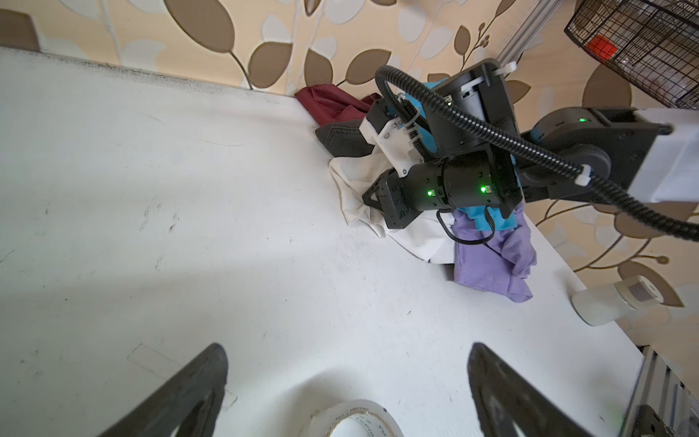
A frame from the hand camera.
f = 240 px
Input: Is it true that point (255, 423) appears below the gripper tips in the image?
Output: Yes
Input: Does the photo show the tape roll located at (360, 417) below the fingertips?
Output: Yes
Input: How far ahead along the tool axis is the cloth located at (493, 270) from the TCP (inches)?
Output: 9.7 in
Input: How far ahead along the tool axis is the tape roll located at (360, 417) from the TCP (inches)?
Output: 2.0 in
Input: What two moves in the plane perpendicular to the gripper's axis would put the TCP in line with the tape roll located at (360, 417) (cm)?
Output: Right by 1.1 cm, down by 14.3 cm
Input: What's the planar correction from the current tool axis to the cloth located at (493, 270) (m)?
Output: Right by 0.234 m, down by 0.156 m
